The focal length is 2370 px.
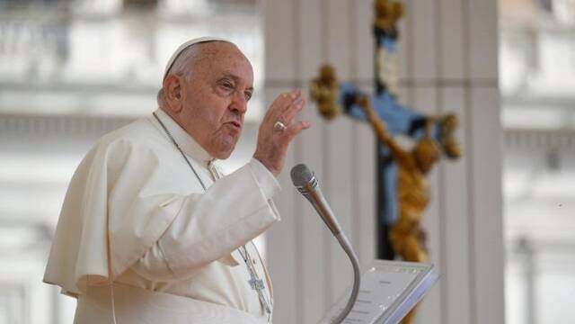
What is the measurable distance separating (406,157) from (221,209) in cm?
571

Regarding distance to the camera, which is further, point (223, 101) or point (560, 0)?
point (560, 0)

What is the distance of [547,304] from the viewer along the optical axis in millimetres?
13492

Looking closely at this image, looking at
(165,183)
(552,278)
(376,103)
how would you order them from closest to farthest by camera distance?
1. (165,183)
2. (376,103)
3. (552,278)

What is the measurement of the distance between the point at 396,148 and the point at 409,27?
36.9 inches

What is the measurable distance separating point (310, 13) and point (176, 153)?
5.85 meters

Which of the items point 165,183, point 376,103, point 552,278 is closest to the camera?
point 165,183

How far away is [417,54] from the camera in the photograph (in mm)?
10719

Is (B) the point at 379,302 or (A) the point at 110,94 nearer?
(B) the point at 379,302

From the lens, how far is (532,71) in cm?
1454

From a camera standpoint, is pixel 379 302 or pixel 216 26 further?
pixel 216 26

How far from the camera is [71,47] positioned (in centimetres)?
1569

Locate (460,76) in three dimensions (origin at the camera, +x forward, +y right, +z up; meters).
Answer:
(10.71, 0.78, 0.38)

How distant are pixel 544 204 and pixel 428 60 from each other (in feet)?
12.5

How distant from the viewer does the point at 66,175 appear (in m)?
15.2

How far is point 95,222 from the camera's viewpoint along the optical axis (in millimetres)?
4496

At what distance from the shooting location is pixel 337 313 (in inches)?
188

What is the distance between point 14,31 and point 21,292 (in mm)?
2155

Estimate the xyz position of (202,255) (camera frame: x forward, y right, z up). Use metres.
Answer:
(4.24, -0.15, -0.17)

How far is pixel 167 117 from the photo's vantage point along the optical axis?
16.7ft

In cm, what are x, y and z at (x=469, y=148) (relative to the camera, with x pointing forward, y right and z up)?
(1062, 81, 6)

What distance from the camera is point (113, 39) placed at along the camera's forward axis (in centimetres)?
1574

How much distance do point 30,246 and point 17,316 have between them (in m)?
0.76
